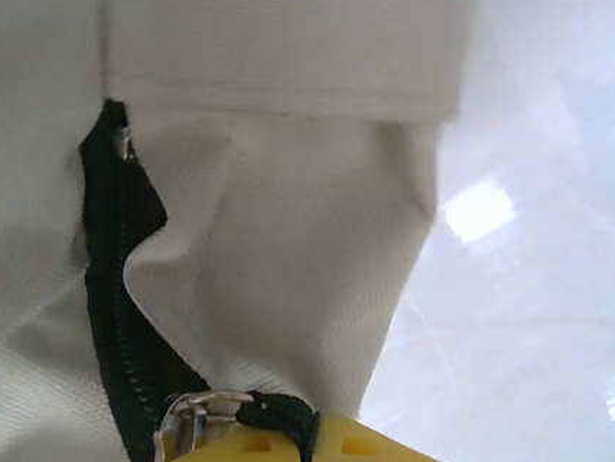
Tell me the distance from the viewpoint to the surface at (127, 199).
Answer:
11.2 centimeters
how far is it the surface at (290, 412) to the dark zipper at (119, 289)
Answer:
4.9 centimeters
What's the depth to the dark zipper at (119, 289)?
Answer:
11.4 centimeters
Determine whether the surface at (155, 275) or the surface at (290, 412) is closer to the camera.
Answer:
the surface at (290, 412)
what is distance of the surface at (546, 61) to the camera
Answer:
12.1 centimeters
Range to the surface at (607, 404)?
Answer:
15.8 centimeters
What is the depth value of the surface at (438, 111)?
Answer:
12.0 centimeters
